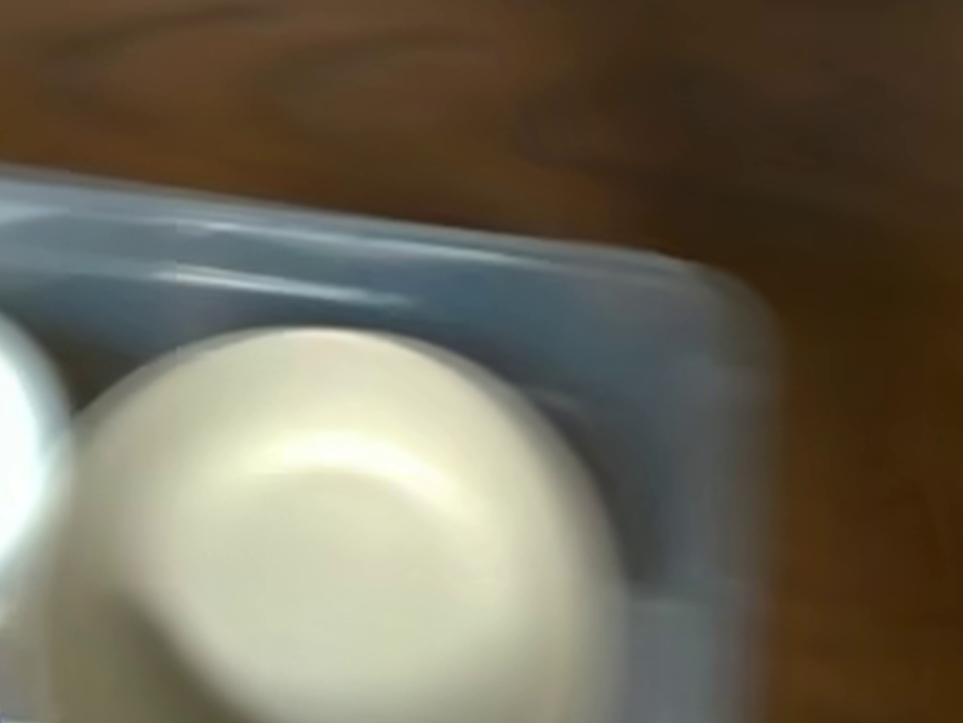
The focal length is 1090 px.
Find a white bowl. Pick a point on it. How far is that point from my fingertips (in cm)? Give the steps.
Where the fingertips would meet: pixel (484, 719), depth: about 9.5 cm
White bowl: pixel (321, 611), depth: about 37.2 cm
Ahead = object depth - fingertip depth = 37.2 - 9.5 = 27.7 cm
Right of the fingertips: about -5.7 cm
Down from the fingertips: about 6.5 cm
Distance = sqrt(ahead^2 + right^2 + down^2) = sqrt(27.7^2 + (-5.7)^2 + 6.5^2) = 29.0 cm
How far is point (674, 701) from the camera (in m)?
0.380
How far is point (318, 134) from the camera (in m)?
0.458
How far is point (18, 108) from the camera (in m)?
0.454
